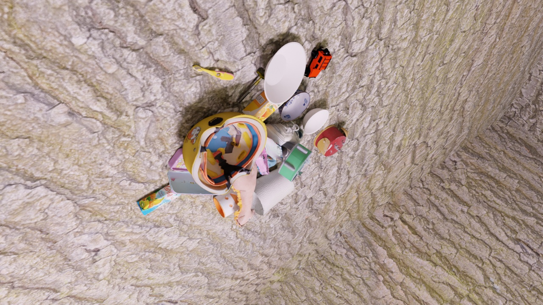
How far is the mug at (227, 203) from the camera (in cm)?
140.6
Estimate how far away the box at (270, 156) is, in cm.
125.0
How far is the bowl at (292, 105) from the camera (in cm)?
121.1
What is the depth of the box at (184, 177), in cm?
117.7
